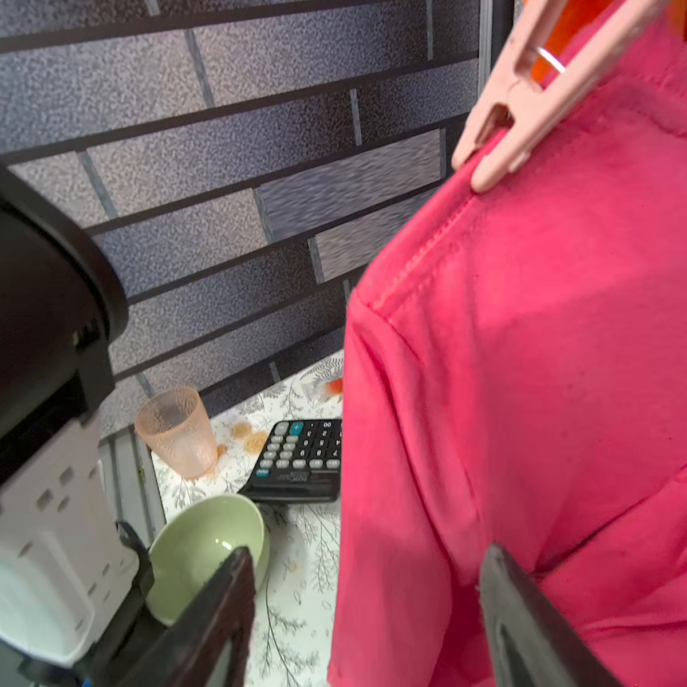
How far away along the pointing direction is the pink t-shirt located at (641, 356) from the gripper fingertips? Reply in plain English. Projected onto the approach axis, the distance from the fingertips to the pink t-shirt located at (641, 356) comes to 10.2 centimetres.
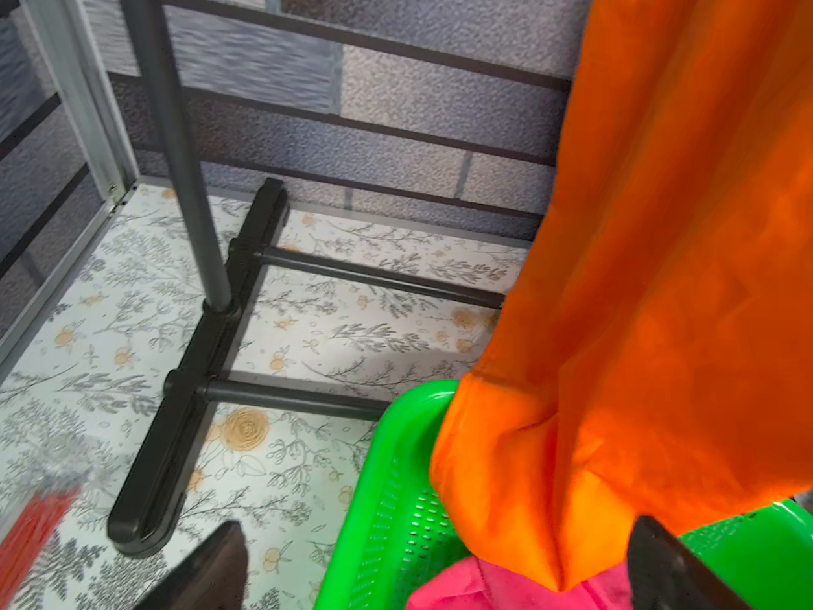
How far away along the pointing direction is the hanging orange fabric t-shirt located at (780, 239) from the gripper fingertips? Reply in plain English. Projected onto the approach axis, the distance from the fingertips to the hanging orange fabric t-shirt located at (780, 239) comes to 8.0 centimetres.
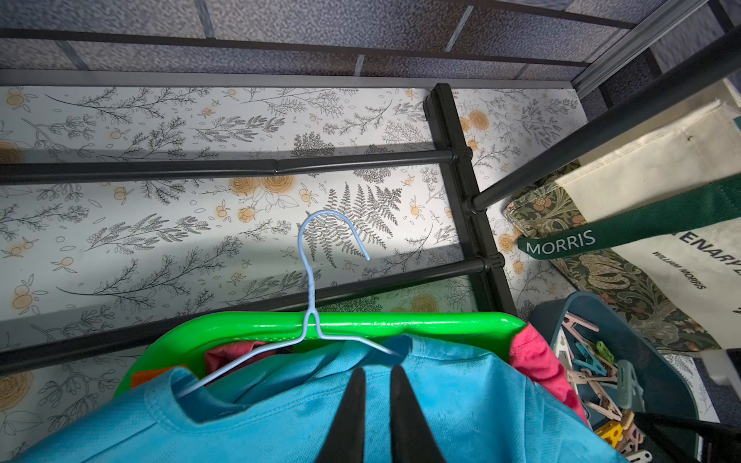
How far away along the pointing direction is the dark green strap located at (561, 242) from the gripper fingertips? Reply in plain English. Projected onto the approach axis, the distance from the fingertips to the dark green strap located at (561, 242) comes to 26.8 centimetres.
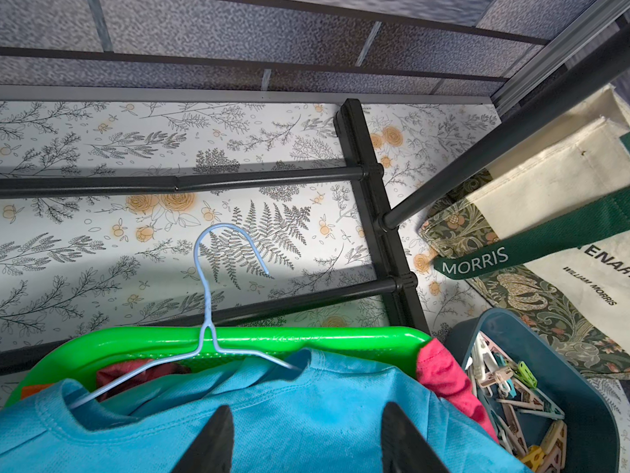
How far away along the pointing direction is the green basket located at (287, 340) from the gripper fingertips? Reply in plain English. Projected onto the approach axis, the distance from the fingertips to the green basket located at (287, 340) comes to 13.4 centimetres.
